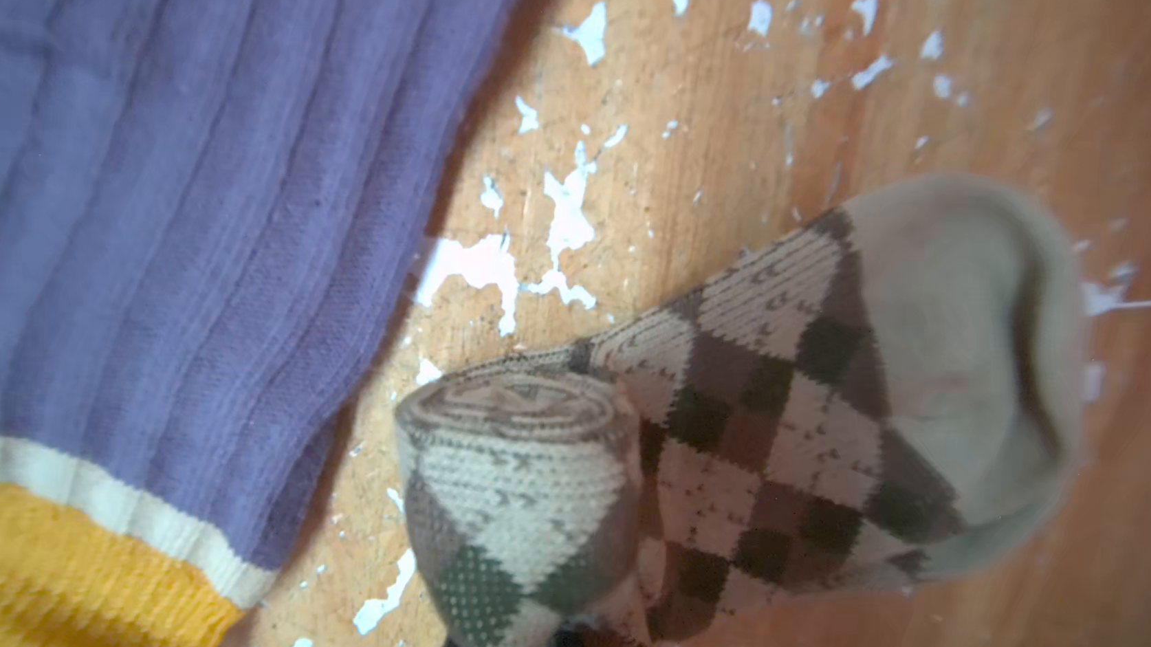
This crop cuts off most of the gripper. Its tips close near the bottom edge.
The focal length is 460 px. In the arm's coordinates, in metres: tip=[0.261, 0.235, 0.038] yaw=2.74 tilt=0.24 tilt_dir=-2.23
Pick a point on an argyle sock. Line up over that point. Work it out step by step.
Argyle sock: pixel (760, 454)
Going straight down, the gripper lands at: (509, 619)
Error right in the image ≈ 0.063 m
Error up in the image ≈ 0.021 m
Image right, in the arm's axes = (cos(yaw), sin(yaw)) = (cos(2.74), sin(2.74)) = (-0.920, 0.391)
Image up, in the arm's axes = (-sin(yaw), cos(yaw)) = (-0.391, -0.920)
Move = error right · image right + error up · image up = 0.063 · (-0.920, 0.391) + 0.021 · (-0.391, -0.920) = (-0.066, 0.005) m
Target = tip + move = (0.261, 0.235) + (-0.066, 0.005) = (0.195, 0.240) m
Length of the move = √((-0.066)² + 0.005²) = 0.066 m
Lined up before the move (within 0.02 m)? 0.066 ≥ 0.02, so no
